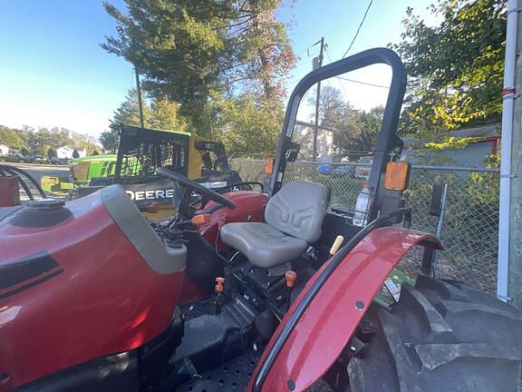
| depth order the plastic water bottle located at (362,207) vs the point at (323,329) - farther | the plastic water bottle located at (362,207) |
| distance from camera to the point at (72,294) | 3.9 ft |
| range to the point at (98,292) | 4.0 ft |
